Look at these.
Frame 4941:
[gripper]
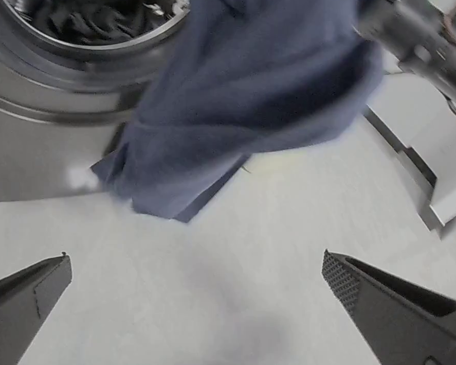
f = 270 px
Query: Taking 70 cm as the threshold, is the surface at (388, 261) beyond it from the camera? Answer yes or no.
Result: yes
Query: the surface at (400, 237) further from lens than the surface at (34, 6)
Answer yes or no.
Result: yes
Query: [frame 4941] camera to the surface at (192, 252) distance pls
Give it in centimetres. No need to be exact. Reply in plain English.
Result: The camera is 62 cm from the surface at (192, 252).
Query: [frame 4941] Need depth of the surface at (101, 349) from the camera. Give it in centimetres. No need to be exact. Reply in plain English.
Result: Around 40 cm.
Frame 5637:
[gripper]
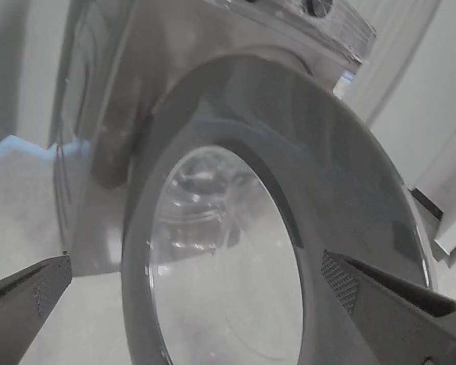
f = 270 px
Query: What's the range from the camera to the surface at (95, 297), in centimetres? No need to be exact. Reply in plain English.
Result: Estimated at 64 cm.
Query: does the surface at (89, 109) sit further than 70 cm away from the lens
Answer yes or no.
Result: no
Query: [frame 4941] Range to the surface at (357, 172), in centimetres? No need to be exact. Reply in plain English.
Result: About 143 cm.
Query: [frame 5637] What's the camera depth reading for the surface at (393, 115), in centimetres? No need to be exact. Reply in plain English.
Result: Maybe 233 cm.
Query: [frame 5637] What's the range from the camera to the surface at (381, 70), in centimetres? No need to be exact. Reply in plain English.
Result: Looks like 187 cm.
